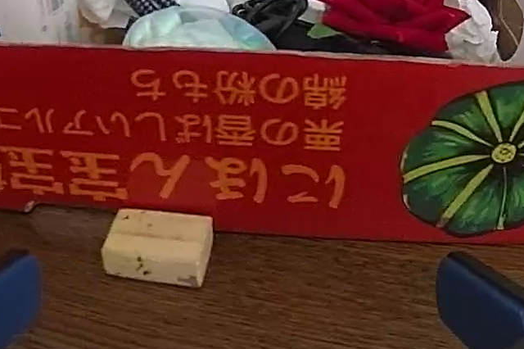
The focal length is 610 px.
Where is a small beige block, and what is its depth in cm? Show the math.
Location: (150, 246)
Opposite edges: (106, 238), (209, 253)
Apparent span = sqrt((209 - 106)^2 + (253 - 238)^2) = 104 px
Actual span: about 3.3 cm
Depth = focal length * actual span / apparent span = 610 * 3.3 / 104 = 19.4 cm
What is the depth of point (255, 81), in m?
0.165
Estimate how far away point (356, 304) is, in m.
0.177
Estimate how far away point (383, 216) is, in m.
0.190
